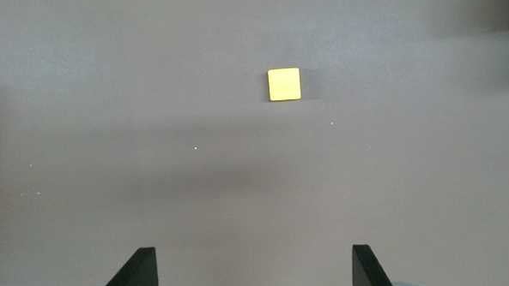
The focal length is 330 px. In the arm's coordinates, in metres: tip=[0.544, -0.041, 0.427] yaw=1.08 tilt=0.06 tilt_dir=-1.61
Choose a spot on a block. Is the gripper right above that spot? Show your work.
Block: pixel (285, 86)
Where the gripper would land: (280, 131)
Offset right in the picture ≈ 0.010 m
Offset up in the picture ≈ 0.078 m
Picture right, in the arm's axes = (cos(yaw), sin(yaw)) = (cos(1.08), sin(1.08)) = (0.471, 0.882)
Picture up, in the arm's axes = (-sin(yaw), cos(yaw)) = (-0.882, 0.471)
Move = offset right · picture right + offset up · picture up = 0.010 · (0.471, 0.882) + 0.078 · (-0.882, 0.471) = (-0.064, 0.046) m
Goal = tip + move = (0.544, -0.041) + (-0.064, 0.046) = (0.480, 0.005) m
Length of the move = √((-0.064)² + 0.046²) = 0.079 m
Lined up (within 0.02 m)? 0.079 ≥ 0.02, so no
